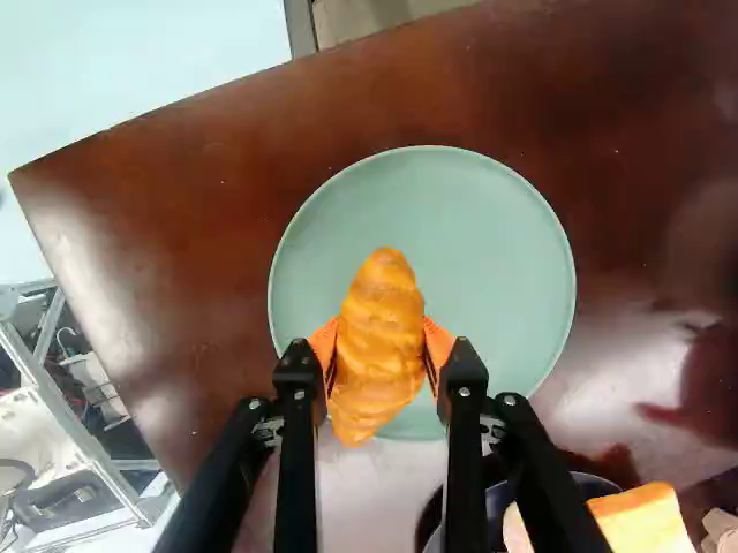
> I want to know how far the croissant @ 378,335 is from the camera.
157 millimetres.
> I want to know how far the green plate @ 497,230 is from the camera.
225 millimetres.
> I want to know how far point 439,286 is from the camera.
237 millimetres.
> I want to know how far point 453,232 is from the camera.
226 millimetres.
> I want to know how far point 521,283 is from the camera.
235 millimetres.
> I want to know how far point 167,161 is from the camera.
216 millimetres.
